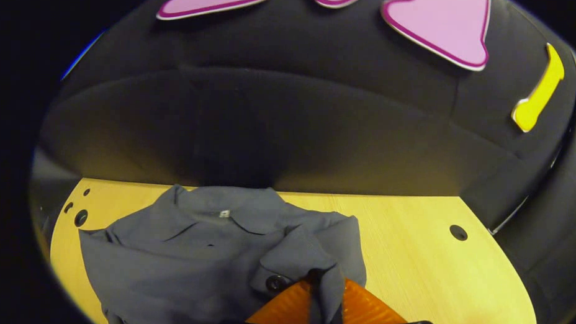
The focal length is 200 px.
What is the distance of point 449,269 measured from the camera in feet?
0.649

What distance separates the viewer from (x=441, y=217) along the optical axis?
12.32 inches

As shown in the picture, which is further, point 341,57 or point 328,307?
point 341,57

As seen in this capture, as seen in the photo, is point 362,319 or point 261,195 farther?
point 261,195

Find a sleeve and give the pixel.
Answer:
[309,253]

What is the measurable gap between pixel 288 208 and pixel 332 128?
0.515 ft

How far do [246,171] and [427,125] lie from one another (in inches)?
10.40

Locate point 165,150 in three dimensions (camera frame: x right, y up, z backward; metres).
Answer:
(-0.179, 0.025, -0.249)

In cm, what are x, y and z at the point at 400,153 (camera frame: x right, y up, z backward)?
(16.2, 1.9, -25.6)

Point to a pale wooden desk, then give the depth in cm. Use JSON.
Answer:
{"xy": [427, 253], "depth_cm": 23.5}

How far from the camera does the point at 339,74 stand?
0.552 ft

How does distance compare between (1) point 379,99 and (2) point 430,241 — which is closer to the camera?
(1) point 379,99

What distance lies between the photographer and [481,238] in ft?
0.834

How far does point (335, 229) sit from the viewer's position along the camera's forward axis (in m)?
0.247

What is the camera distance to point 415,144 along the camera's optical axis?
23.8cm

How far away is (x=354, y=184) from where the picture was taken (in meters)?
0.330

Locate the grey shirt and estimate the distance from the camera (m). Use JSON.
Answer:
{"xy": [192, 253], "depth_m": 0.217}

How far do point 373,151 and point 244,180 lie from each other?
20.2 centimetres

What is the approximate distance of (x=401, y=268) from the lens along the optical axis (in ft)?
0.715

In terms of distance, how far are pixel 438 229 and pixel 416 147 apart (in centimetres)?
20.8
